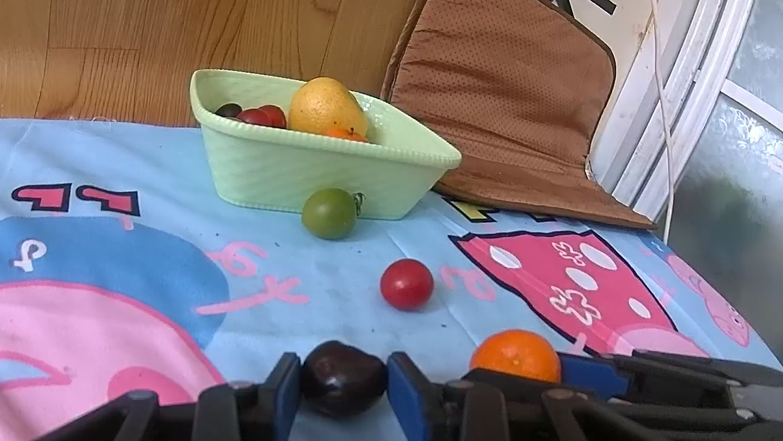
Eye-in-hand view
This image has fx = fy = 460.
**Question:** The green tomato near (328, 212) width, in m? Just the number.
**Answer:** 0.031

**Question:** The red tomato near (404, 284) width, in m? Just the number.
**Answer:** 0.026

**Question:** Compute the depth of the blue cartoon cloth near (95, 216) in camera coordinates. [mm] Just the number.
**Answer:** 208

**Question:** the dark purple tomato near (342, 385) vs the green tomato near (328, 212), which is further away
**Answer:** green tomato

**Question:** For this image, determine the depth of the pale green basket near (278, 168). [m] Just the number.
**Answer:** 0.241

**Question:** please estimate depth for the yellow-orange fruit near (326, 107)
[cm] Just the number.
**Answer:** 32.7

